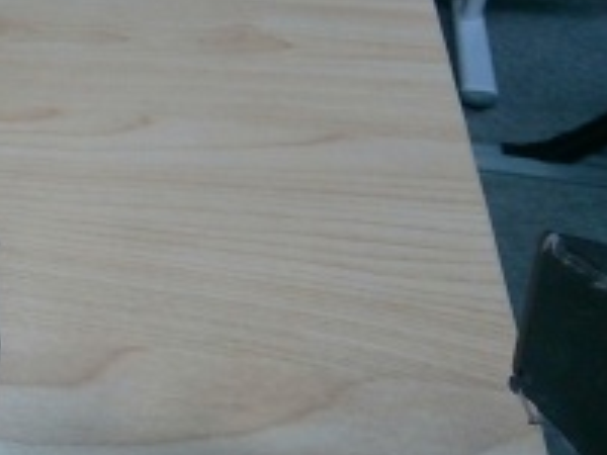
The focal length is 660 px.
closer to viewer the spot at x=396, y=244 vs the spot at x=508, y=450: The spot at x=508, y=450
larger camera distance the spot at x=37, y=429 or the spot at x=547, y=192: The spot at x=547, y=192
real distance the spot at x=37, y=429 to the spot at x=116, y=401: 18 mm
